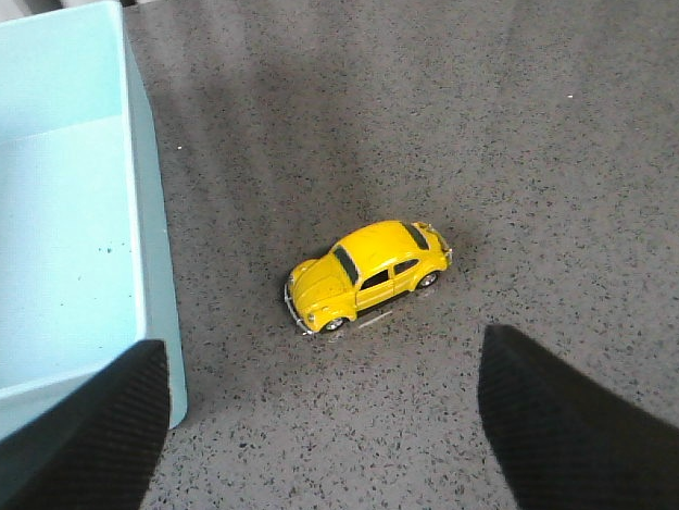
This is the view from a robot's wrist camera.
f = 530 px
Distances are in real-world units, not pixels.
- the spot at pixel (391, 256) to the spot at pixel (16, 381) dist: 243 millimeters
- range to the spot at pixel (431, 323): 342 millimeters
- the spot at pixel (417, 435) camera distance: 302 millimeters
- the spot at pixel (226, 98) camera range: 488 millimeters
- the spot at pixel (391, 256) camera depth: 326 millimeters
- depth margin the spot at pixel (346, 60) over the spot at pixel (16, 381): 177 millimeters
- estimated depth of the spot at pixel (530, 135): 434 millimeters
